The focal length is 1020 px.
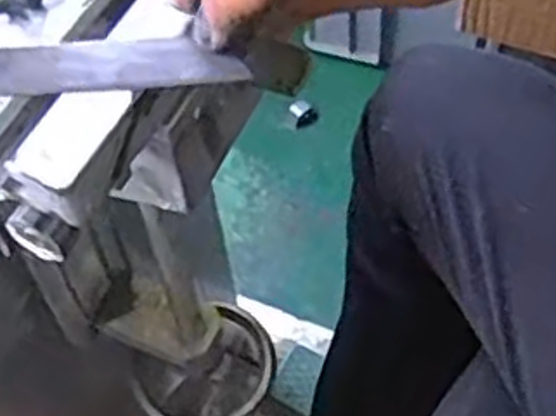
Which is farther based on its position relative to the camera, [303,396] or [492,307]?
[303,396]

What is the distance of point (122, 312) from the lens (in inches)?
25.19

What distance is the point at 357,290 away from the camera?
752mm

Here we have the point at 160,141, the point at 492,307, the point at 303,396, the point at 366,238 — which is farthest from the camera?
the point at 303,396

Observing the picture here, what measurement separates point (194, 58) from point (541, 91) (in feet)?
1.316

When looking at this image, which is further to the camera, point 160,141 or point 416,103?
point 416,103

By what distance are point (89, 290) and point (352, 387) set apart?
257 mm

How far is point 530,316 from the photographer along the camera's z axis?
0.566 m

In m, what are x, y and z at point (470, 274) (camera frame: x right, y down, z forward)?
(0.115, 0.040, 0.600)

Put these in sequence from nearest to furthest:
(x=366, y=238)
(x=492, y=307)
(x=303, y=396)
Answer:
(x=492, y=307)
(x=366, y=238)
(x=303, y=396)

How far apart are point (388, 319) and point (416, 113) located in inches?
7.08

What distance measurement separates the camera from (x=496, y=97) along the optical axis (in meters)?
0.634

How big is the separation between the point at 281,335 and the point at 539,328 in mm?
553

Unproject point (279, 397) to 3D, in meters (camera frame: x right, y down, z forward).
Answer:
(0.002, 0.185, 0.987)

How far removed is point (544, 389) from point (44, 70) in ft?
1.209

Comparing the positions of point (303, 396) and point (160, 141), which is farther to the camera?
point (303, 396)

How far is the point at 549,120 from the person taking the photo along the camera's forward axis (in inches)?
24.31

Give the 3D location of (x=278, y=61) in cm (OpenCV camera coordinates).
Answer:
(0.0, -5.1, 35.7)

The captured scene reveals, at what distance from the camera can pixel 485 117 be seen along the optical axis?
24.62 inches

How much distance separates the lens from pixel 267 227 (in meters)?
1.291

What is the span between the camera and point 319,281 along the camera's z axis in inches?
50.37

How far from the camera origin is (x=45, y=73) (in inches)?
11.33

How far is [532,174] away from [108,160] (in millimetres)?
379
